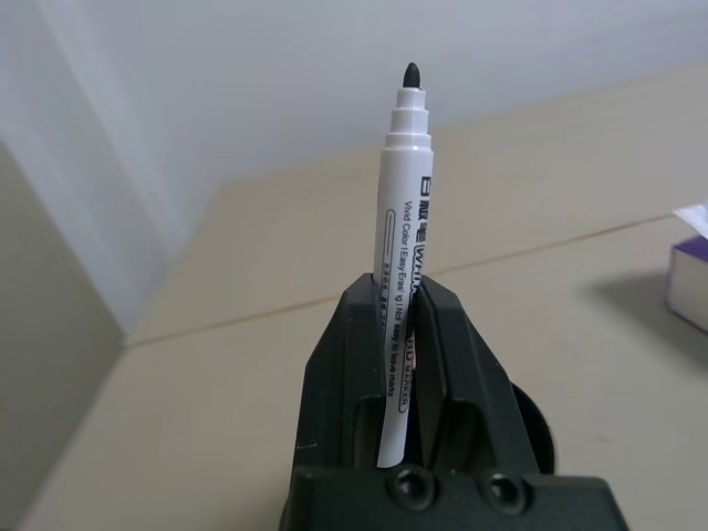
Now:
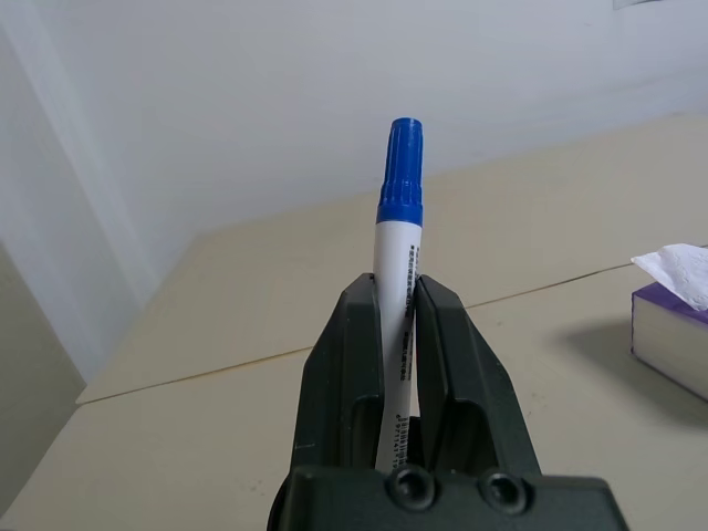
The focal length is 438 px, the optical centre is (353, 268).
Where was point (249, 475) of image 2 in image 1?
[288, 416]
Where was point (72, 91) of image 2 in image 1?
[90, 34]
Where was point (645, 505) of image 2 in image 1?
[673, 452]
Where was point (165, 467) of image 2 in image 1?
[208, 407]
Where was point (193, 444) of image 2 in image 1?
[233, 386]
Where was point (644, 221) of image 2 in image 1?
[689, 168]
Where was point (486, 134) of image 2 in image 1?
[520, 74]
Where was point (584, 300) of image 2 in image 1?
[619, 251]
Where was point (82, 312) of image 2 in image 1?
[115, 260]
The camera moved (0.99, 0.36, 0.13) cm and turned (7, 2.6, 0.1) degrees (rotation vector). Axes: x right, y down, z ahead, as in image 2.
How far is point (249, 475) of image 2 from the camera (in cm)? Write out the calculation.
Same point in image 1: (288, 416)
Lens distortion: small
Corrected for the turn = (288, 416) rotated by (-7, -2.6, -0.1) degrees = (264, 480)
Disparity in x = 264 - 249 = 15 px
Pixels from centre = 264 - 353 = -89 px
Depth = (focal length * move right - pixels from centre * move ahead) / disparity = (438 * 0.99 - (-89) * 0.13) / 15 = (433.62 - (-11.57)) / 15 = 445.19 / 15 = 29.7 cm
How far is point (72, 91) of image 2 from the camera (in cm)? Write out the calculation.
Same point in image 1: (90, 34)
Lens distortion: small
Corrected for the turn = (90, 34) rotated by (-7, -2.6, -0.1) degrees = (78, 94)
Disparity in x = 78 - 72 = 6 px, too small to triangulate
Estimated depth ~ 74.4 cm
